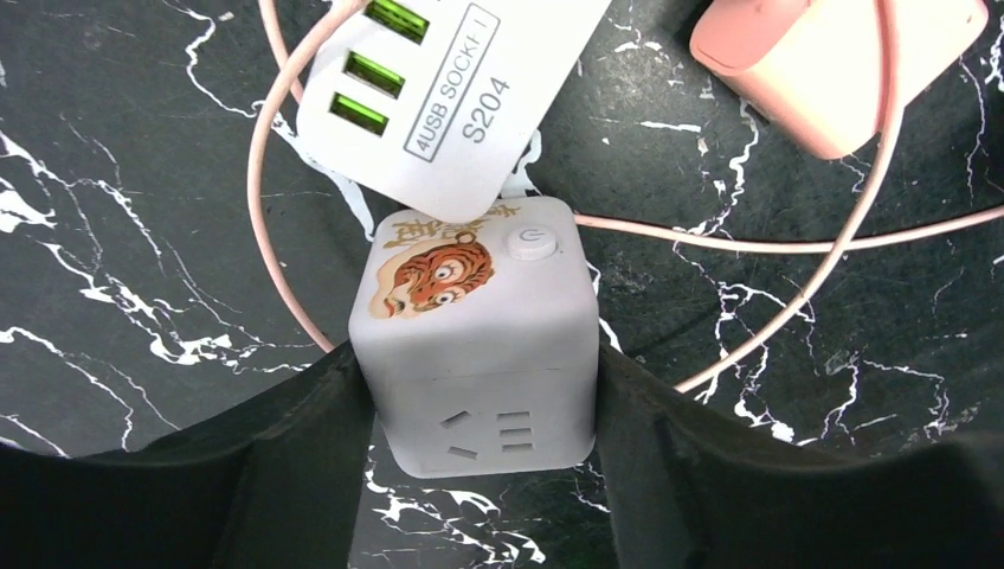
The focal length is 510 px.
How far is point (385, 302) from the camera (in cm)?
11.5
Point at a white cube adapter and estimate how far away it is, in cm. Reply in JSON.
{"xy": [475, 331], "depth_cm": 10.9}
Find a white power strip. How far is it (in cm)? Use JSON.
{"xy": [441, 71], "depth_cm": 10.7}
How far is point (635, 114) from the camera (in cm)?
14.2
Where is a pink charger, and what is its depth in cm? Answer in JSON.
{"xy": [792, 50], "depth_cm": 10.2}
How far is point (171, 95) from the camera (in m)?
0.14
